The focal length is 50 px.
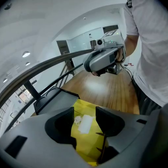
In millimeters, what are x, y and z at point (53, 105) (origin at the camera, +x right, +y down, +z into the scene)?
(-155, 108, 213)

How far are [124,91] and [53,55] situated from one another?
4051 millimetres

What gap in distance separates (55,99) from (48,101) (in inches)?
1.68

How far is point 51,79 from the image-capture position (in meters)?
2.391

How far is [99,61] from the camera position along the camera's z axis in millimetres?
90

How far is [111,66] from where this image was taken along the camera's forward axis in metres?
0.142

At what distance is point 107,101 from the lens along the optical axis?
23.6 cm

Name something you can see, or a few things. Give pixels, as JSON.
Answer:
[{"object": "yellow box", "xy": [87, 148]}]

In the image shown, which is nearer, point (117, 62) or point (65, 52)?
point (117, 62)

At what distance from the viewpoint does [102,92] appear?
0.960 feet

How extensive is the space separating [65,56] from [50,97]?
487 millimetres

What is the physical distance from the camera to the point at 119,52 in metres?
0.106

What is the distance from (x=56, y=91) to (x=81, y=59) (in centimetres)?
369.1

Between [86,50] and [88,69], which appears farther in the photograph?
[86,50]

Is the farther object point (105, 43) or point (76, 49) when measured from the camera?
point (76, 49)

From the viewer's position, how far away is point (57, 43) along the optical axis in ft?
9.010

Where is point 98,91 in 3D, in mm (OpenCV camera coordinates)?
(91, 50, 308)

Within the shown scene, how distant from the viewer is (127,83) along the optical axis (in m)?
0.285
